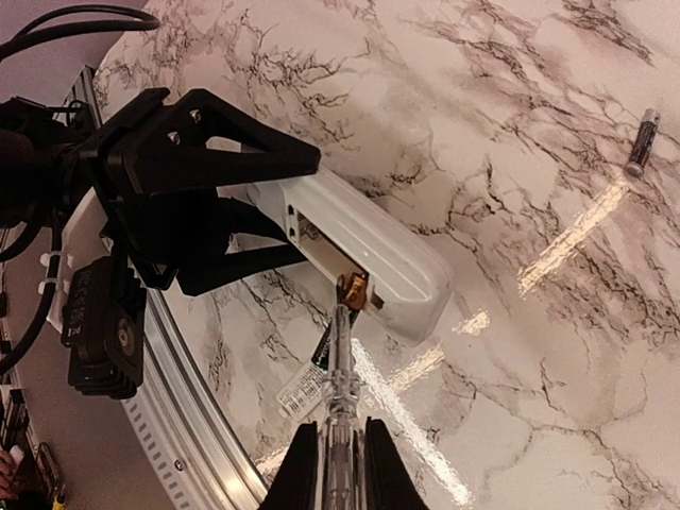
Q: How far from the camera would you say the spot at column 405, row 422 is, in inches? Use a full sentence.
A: The distance from the camera to the spot at column 405, row 422 is 7.6 in.
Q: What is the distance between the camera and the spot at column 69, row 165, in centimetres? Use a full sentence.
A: The depth of the spot at column 69, row 165 is 16.5 cm.
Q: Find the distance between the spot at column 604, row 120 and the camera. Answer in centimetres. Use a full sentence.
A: The depth of the spot at column 604, row 120 is 15.8 cm.
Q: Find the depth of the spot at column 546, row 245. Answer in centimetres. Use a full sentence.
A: The range from the camera to the spot at column 546, row 245 is 17.0 cm.
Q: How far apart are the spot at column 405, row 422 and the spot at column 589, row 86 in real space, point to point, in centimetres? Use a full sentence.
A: Measured point to point, the spot at column 405, row 422 and the spot at column 589, row 86 are 22.5 cm apart.
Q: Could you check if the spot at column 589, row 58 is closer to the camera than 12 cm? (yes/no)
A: no
